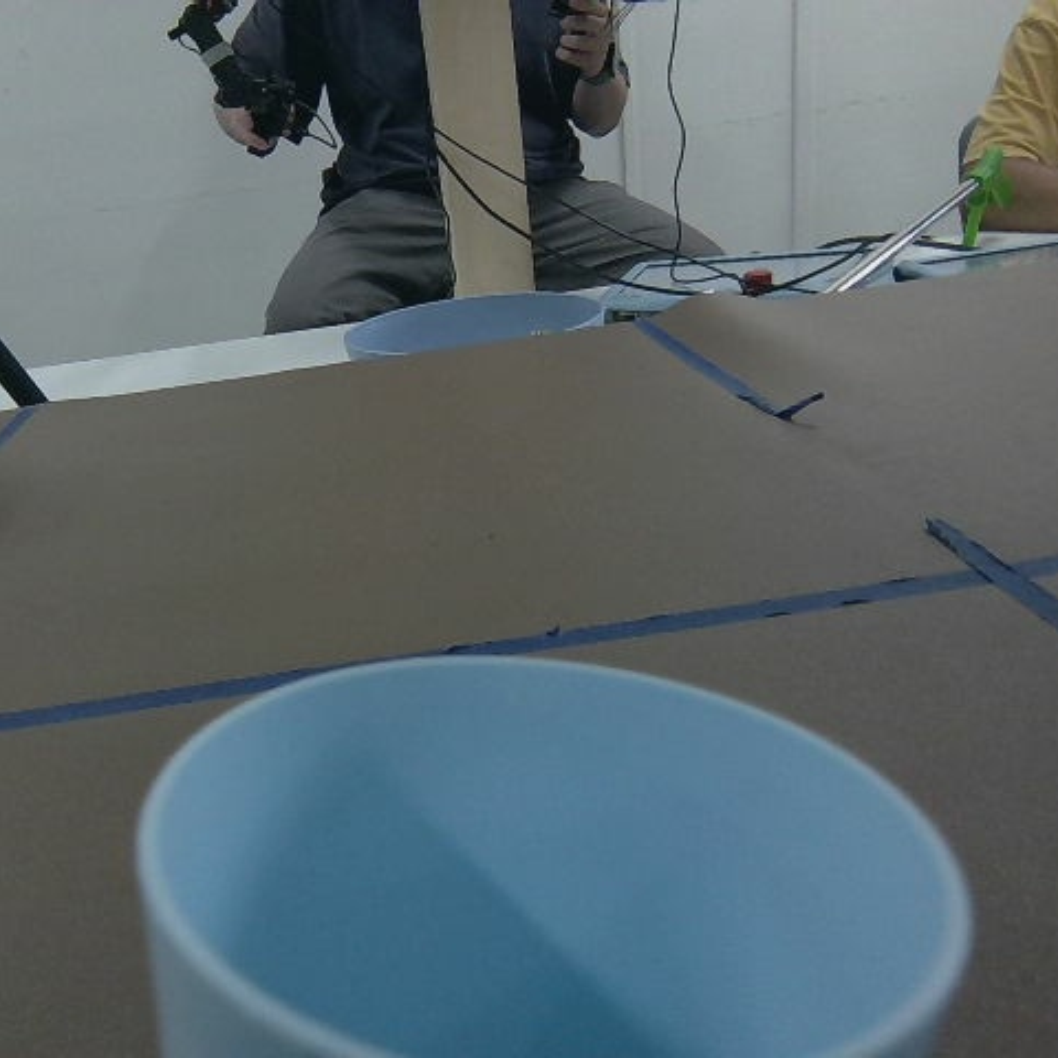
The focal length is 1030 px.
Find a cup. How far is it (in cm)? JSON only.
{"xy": [497, 858], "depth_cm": 15.0}
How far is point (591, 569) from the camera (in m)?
0.35
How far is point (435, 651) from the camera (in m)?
0.31
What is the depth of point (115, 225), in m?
2.35
